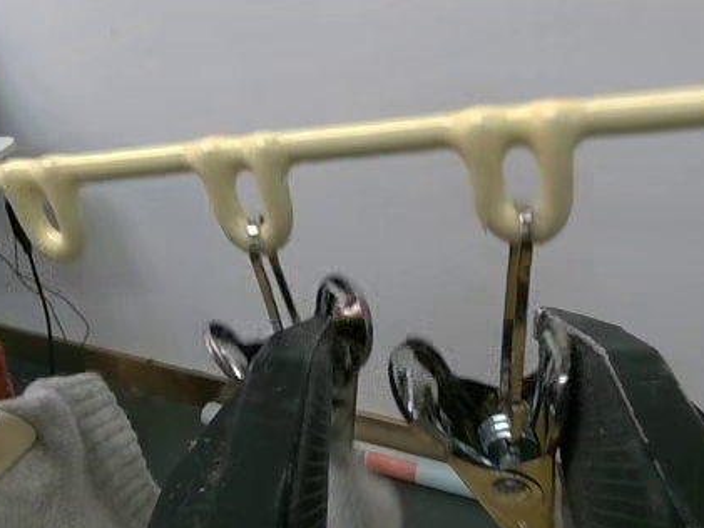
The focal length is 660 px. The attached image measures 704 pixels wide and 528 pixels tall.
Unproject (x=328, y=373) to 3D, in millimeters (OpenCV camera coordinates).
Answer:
(-3, 15, 90)

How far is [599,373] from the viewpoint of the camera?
0.080 m

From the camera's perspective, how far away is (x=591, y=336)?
0.085 m

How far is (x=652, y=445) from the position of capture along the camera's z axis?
64mm

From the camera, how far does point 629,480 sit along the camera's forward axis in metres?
0.068

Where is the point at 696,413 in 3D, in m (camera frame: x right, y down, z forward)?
(0.037, 0.016, 0.069)

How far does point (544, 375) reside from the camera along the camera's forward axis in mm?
93

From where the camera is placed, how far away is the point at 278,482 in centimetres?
6.4

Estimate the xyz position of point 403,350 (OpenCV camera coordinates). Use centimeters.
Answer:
(0.9, 1.5, 11.3)

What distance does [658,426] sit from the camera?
0.219 ft

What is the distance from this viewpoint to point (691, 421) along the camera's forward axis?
67mm

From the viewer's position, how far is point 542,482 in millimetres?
100
